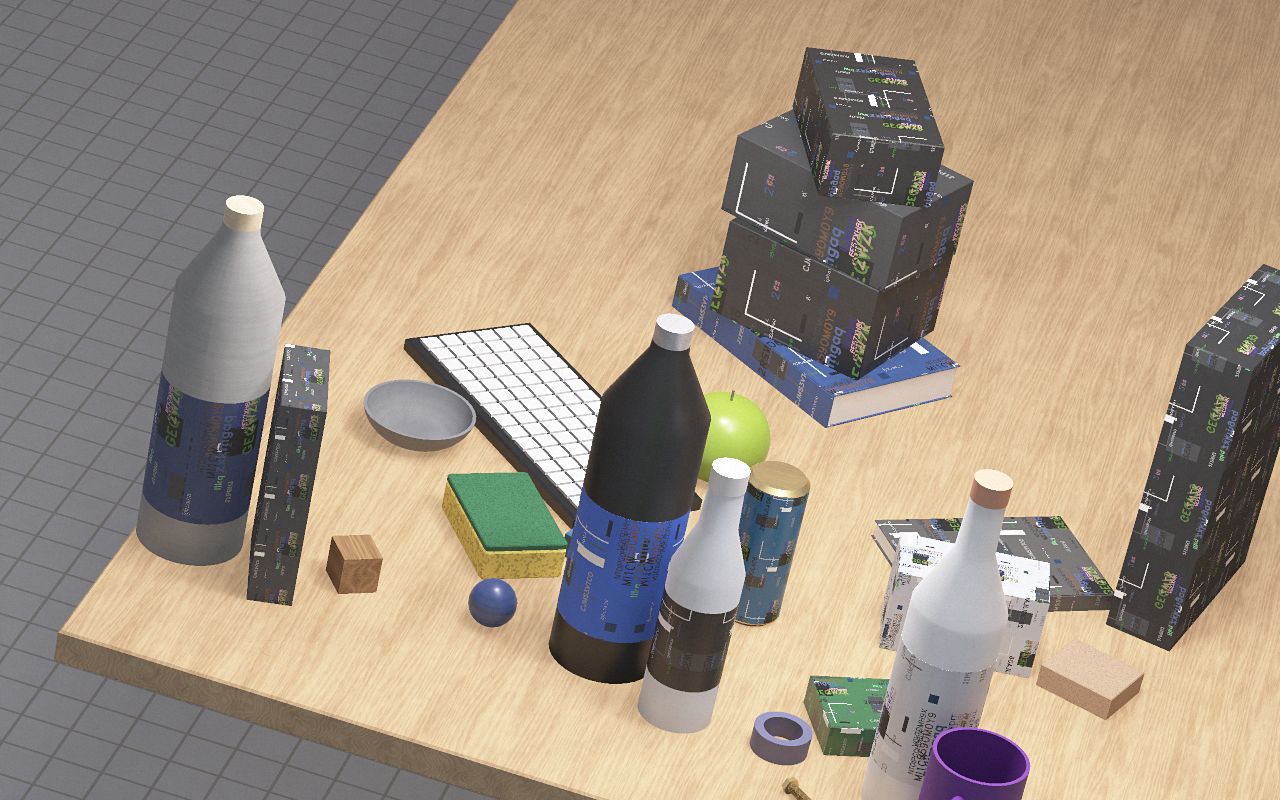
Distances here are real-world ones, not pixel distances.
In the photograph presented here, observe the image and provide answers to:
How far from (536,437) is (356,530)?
224 mm

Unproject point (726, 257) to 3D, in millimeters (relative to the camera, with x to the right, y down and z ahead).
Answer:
(78, -129, 4179)

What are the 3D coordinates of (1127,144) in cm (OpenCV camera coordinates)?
(50.1, -26.3, 475.5)

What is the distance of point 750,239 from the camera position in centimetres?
415.8

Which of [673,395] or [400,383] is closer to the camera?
[673,395]

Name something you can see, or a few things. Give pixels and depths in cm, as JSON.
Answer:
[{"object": "block", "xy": [354, 564], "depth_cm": 373.7}, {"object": "keyboard", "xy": [522, 403], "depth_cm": 403.4}]

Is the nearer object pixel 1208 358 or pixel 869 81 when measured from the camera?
pixel 1208 358

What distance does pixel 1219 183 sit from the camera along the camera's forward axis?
471.7cm

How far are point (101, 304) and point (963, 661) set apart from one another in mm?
1980

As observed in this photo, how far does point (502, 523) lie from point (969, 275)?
782 mm

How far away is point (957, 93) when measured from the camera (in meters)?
4.783

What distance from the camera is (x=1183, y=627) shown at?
392.9cm

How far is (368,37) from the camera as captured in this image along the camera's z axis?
601.6 centimetres

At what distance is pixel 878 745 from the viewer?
3.606 m

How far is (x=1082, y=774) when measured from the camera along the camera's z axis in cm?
372.7

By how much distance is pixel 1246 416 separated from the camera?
3.825 m

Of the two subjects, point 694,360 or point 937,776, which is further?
point 694,360

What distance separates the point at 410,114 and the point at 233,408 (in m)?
2.208
